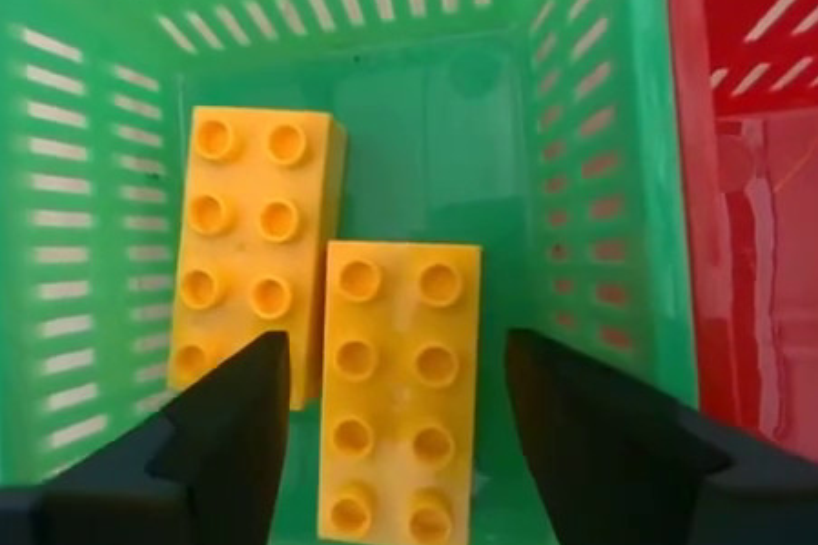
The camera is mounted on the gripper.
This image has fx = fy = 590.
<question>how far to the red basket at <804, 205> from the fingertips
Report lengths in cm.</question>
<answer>9.2 cm.</answer>
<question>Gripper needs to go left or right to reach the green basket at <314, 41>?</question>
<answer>Left.</answer>
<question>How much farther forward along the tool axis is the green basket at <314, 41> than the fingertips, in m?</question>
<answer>0.051 m.</answer>
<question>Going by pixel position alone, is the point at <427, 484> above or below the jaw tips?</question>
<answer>Below.</answer>
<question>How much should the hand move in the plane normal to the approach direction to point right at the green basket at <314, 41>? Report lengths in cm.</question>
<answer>Left 1.8 cm / up 5.4 cm.</answer>
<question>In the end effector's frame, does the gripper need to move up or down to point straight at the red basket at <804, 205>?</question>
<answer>Up.</answer>
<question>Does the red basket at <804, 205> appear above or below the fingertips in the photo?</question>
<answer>Above.</answer>
